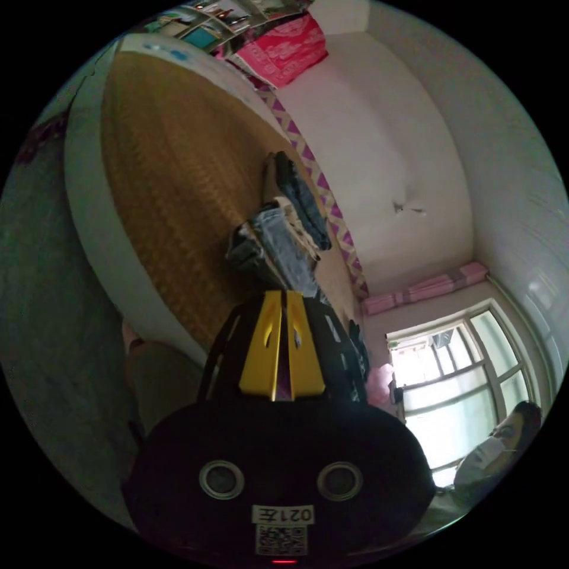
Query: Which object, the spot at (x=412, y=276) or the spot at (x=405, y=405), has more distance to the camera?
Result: the spot at (x=412, y=276)
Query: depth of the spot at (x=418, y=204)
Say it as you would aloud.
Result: five feet
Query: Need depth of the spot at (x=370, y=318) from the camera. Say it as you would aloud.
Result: eight feet
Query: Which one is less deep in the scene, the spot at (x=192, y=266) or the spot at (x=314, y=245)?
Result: the spot at (x=192, y=266)
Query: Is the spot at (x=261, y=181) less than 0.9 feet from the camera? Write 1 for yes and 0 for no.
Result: 0
